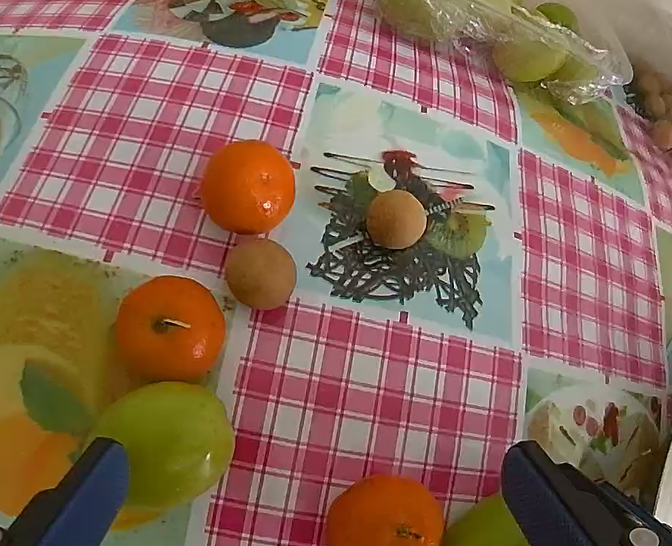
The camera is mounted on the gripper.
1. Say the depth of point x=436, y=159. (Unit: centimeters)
22.7
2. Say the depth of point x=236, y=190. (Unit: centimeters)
15.9
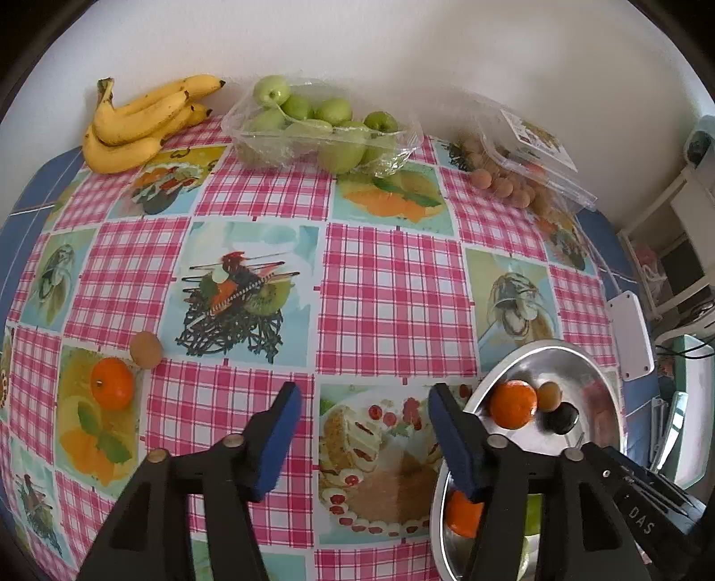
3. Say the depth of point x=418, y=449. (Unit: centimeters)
17.0
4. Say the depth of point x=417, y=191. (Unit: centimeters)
26.0
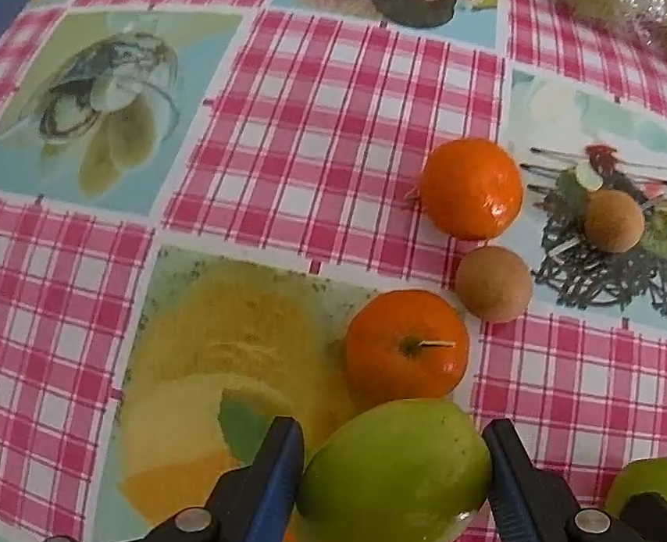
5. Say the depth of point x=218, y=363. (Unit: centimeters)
15.8
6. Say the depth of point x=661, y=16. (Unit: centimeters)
19.4
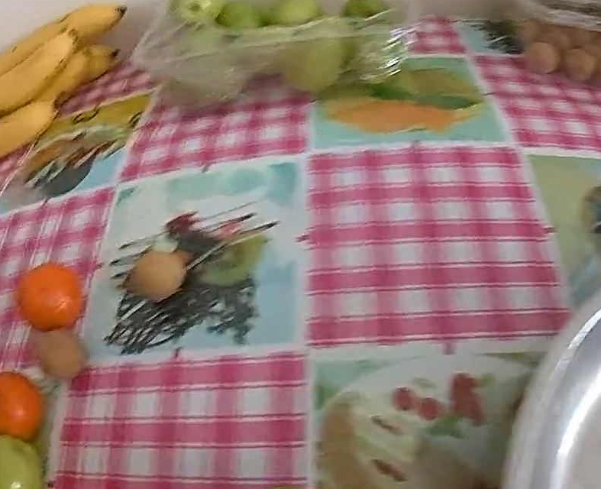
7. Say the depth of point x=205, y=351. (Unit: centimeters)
20.9
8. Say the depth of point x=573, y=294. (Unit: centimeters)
19.7
